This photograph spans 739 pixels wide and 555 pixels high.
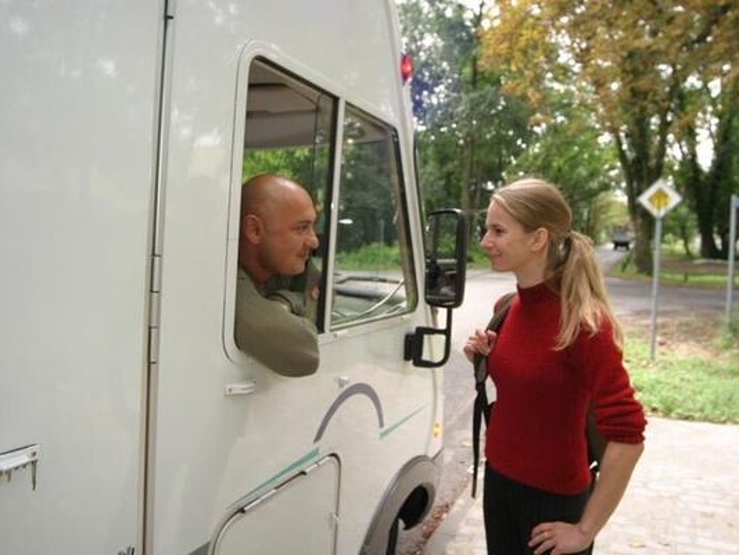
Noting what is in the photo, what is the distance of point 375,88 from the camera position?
2.28 meters

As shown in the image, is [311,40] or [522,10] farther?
[522,10]

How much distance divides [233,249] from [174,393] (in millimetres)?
377

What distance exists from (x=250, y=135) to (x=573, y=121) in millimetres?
19788

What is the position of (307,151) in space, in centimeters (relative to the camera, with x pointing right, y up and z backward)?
(-21, 43, -219)

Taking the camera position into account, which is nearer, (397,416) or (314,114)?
(314,114)

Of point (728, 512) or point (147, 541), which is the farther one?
point (728, 512)

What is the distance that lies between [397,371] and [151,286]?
4.68 feet

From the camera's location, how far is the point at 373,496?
7.98 ft

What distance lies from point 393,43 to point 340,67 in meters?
0.49

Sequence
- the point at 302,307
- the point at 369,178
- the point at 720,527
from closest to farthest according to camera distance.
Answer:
the point at 302,307, the point at 369,178, the point at 720,527

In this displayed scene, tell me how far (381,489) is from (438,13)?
1001 inches

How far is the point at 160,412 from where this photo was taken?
1.34m

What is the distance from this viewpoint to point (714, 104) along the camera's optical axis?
68.1 ft

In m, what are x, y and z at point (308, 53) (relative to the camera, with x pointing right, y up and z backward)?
(-0.17, 0.64, -1.83)

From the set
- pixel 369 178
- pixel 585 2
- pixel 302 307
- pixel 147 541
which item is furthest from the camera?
pixel 585 2

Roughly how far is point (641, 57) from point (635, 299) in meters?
7.84

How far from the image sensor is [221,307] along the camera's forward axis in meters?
1.52

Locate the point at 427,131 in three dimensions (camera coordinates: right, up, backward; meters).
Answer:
(2.45, 6.17, -27.21)

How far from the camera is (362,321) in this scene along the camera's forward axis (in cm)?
231

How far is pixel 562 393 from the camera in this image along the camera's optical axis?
185cm

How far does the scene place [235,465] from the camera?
5.27 ft

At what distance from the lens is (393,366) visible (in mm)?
2529
